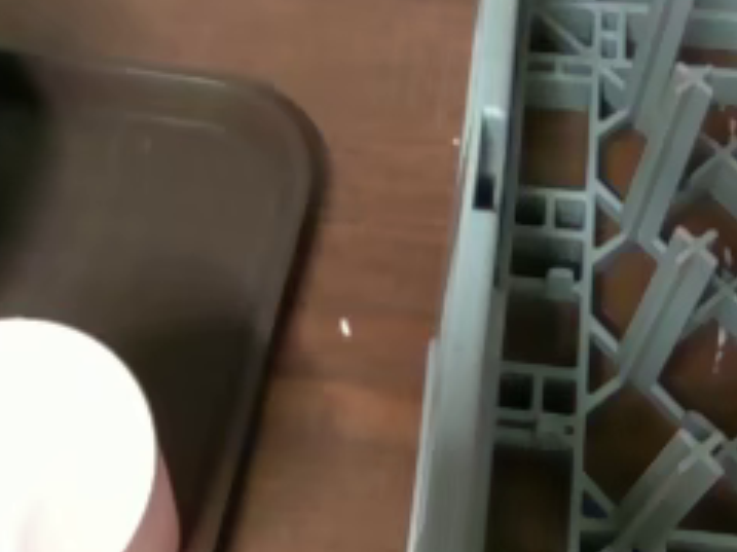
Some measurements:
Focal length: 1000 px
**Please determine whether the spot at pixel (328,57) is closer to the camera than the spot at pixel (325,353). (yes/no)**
no

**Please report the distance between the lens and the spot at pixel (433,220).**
around 35.8 cm

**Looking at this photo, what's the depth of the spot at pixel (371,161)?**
around 37.2 cm

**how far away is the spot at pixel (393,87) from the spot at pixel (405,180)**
around 4.3 cm

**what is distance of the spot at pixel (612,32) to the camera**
around 37.6 cm

